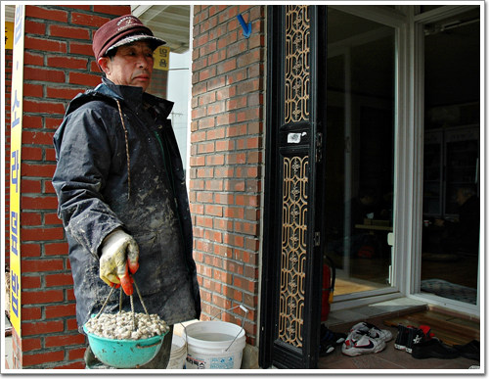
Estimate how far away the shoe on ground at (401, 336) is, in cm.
373.8
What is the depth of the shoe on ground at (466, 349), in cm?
355.9
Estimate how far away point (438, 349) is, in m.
3.572
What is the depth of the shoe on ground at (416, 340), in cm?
367.2
